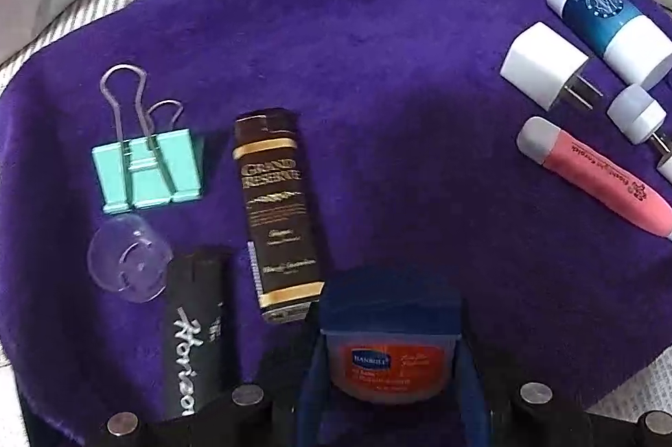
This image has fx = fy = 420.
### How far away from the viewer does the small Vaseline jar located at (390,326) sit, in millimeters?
99 mm

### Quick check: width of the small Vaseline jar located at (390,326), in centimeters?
3.4 cm

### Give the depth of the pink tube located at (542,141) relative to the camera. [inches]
6.2 in

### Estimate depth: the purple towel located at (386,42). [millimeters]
189 mm

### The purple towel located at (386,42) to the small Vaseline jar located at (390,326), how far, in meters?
0.140 m

